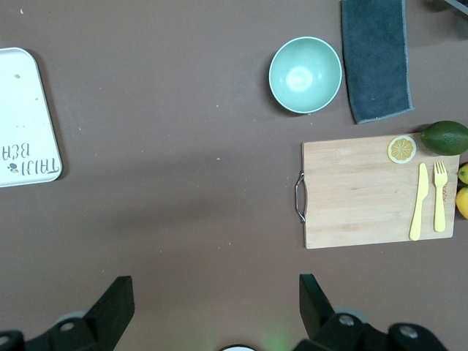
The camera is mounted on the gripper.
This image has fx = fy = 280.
Width-wise, the lemon slice comes in at 6.0 cm.
Measured from the camera, the lemon slice is 58.3 cm away.
